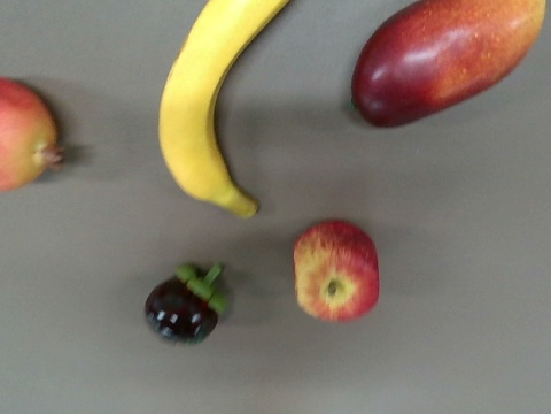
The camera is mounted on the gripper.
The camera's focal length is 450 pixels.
Query: Suppose someone at the camera is told the dark purple fruit at (x=183, y=307) is leftward of the apple. Were they told the truth?
Result: yes
Query: To slide the apple away from the dark purple fruit at (x=183, y=307), which way should I push it, left or right, from the camera's view?
Result: right
